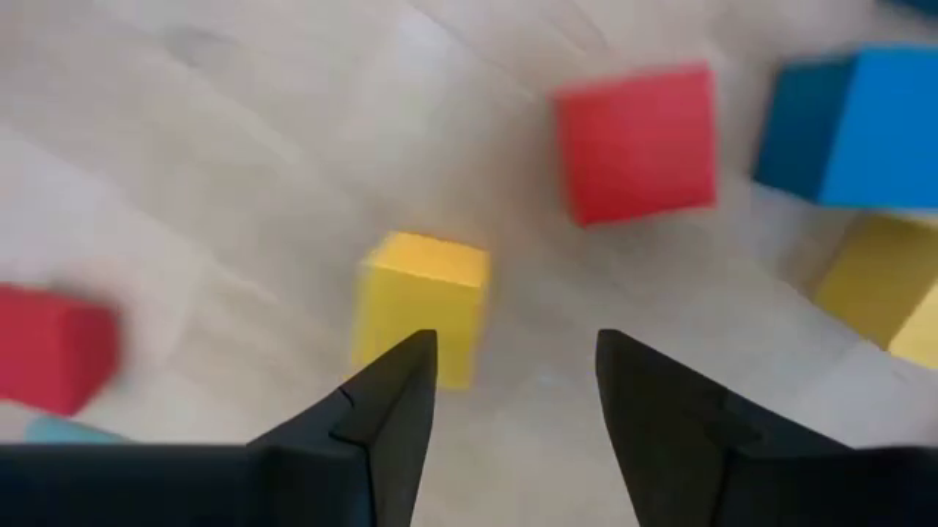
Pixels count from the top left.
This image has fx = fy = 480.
Input: Which way is the red cube at column 638, row 139 from the fingertips, left or right, and how far in cm? Return JSON. Use signs: + is left.
Output: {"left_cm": -2.5}
Input: Which way is the yellow cube at column 424, row 299 from the fingertips, left or right, and how far in cm? Return JSON. Positive means left.
Output: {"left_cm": 2.2}
Input: Which way is the blue block at column 859, row 125 from the fingertips, left or right, and how far in cm? Return JSON. Count left as positive.
Output: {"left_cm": -6.7}
Input: In the gripper frame, how far must I translate up or down so I'm aligned with the blue block at column 859, row 125 in cm? Return JSON. Use signs: + is up.
Output: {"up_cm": 4.9}
Input: Vertical offset of the yellow cube at column 424, row 299 w.r.t. gripper axis, tool frame. Measure in cm. Return JSON. Use signs: + is up.
Output: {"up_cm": 0.8}
Input: How far does the arm still need to advance before the fingertips are even with the yellow cube at column 424, row 299 in cm? Return JSON.
Output: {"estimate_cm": 0.9}
Input: What distance along the pointing axis separates the jaws from the red cube at column 638, row 139 in cm? Return JSON.
Output: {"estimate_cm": 0.7}
